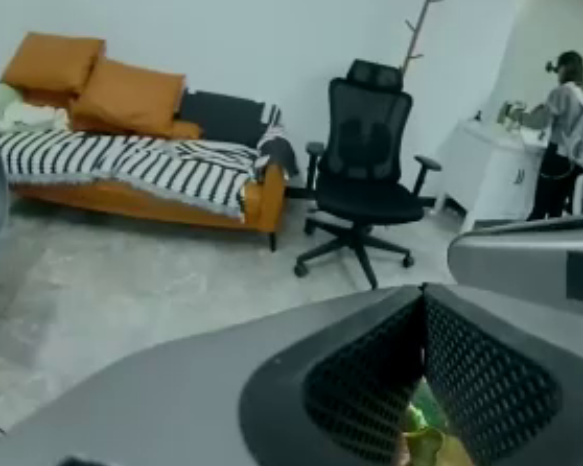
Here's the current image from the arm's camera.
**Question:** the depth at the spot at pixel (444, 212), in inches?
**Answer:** 97

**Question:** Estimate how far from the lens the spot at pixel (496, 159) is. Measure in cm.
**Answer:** 180

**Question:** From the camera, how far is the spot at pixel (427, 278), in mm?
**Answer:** 1756

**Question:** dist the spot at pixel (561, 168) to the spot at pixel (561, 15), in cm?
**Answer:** 157

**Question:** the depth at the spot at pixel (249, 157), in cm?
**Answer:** 181

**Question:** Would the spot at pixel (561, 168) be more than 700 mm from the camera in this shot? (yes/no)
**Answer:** Yes

